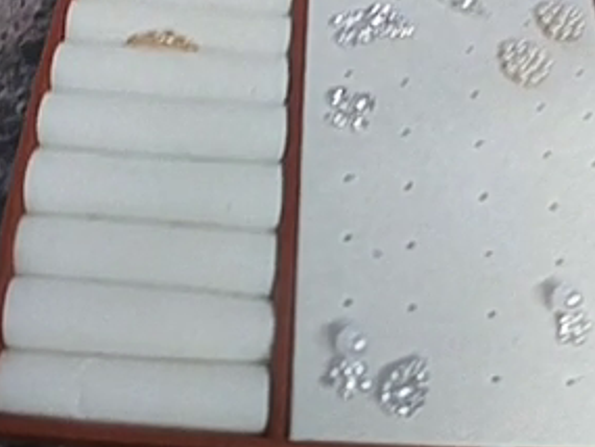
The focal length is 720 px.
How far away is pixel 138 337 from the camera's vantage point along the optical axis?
14.1 cm

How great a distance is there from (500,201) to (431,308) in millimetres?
34

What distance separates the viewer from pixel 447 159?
16.6cm

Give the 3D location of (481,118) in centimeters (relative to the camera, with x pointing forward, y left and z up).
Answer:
(17.3, -4.5, 2.7)

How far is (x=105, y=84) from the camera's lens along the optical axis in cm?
16.2

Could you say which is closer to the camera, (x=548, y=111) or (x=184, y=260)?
(x=184, y=260)

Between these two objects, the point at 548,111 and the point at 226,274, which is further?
the point at 548,111

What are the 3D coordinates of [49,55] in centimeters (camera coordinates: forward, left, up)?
(16.2, 5.9, 4.1)

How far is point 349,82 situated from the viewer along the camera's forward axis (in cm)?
17.0

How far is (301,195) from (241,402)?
0.153 feet

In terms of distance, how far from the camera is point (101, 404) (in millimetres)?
134

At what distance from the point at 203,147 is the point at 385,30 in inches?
2.26

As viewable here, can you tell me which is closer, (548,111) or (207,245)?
(207,245)

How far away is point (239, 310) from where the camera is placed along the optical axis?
0.479 ft

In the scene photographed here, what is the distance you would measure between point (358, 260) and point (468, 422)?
0.04 metres

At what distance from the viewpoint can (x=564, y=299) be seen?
0.15m

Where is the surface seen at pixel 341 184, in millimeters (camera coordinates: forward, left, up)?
(159, -10, 9)

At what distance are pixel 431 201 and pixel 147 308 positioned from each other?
6.7cm

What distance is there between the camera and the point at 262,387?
0.14m

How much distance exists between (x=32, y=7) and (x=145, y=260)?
9.7cm

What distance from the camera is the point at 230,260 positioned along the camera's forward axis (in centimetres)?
15.0
